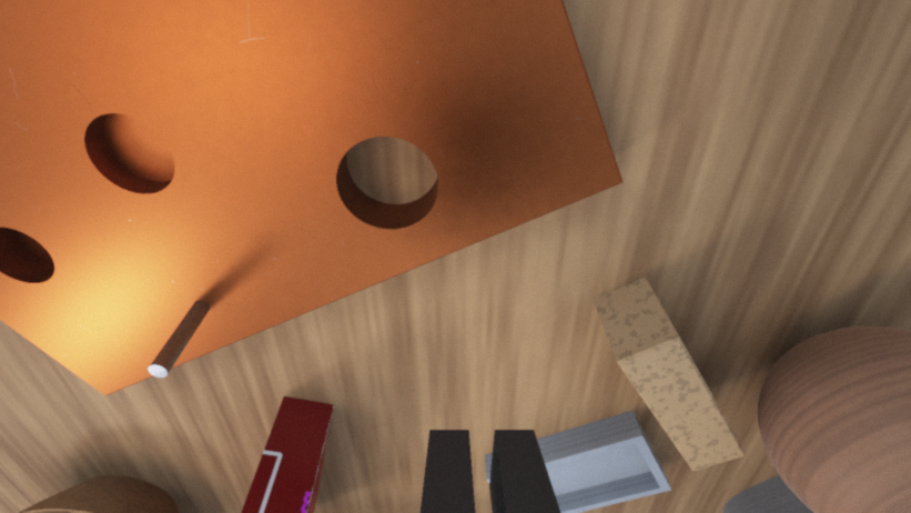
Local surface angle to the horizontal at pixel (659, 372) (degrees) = 0
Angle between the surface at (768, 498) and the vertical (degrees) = 0
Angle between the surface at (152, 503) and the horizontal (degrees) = 52
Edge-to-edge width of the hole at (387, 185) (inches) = 1
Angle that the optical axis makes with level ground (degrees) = 55
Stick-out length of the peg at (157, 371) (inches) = 1
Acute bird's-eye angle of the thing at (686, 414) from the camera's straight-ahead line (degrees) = 33
